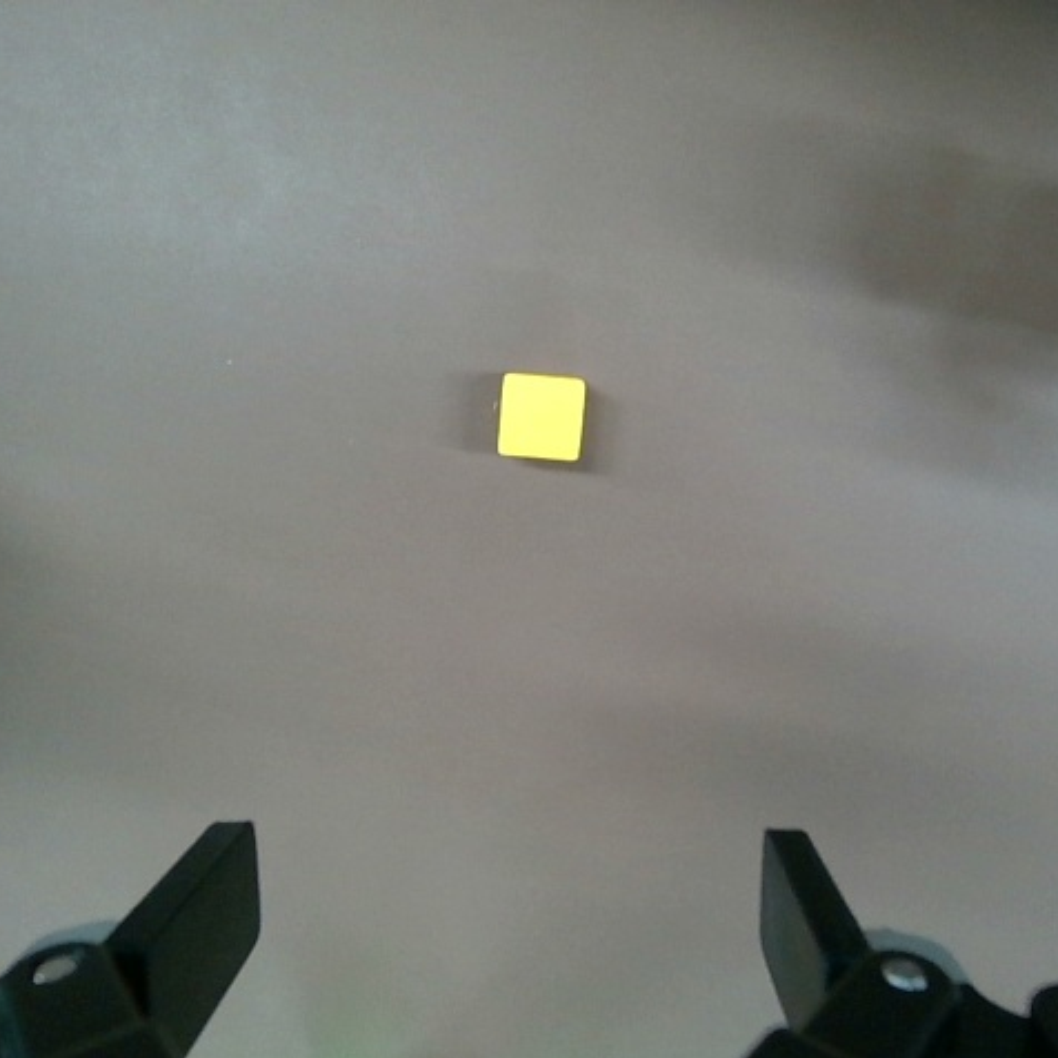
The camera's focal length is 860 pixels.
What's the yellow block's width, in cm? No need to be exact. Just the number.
5
